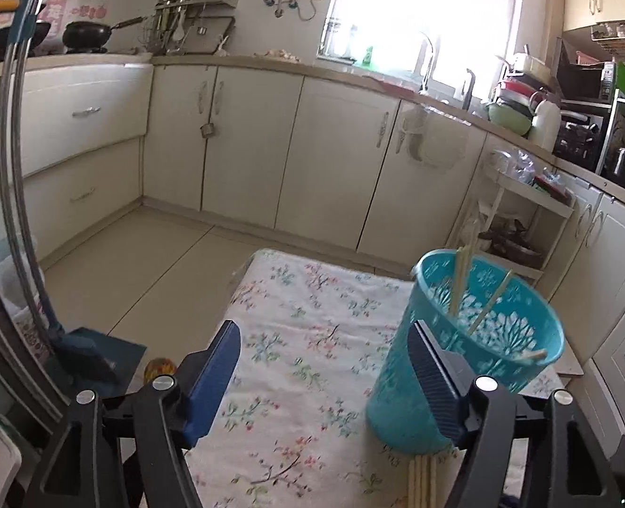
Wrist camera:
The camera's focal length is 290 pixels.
Taking 70 inches as the threshold, is pixel (560,192) beyond it from the camera?
no

Give the depth of pixel (444,481) relative to the camera. Give it in inches. A rough figure will do.
7 inches

Tell me the distance between the camera and pixel (184,213). Give it in inches. A rough figure will do.
52 inches

